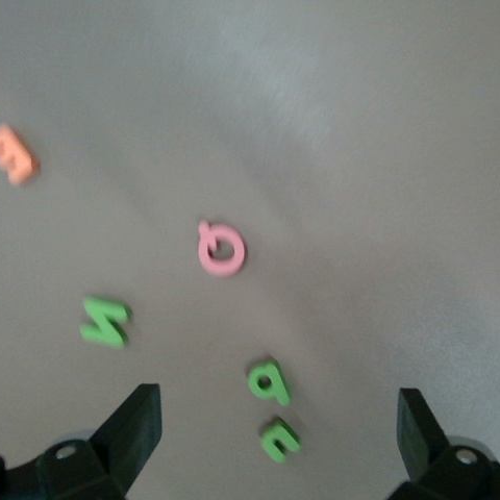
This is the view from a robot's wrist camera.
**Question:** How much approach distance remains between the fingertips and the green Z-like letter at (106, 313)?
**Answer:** 12.8 cm

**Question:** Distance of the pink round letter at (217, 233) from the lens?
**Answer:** 27.8 cm

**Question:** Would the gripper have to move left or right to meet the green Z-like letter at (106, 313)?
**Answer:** left

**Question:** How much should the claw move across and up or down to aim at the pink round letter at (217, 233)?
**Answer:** 5.0 cm to the left; 6.6 cm up

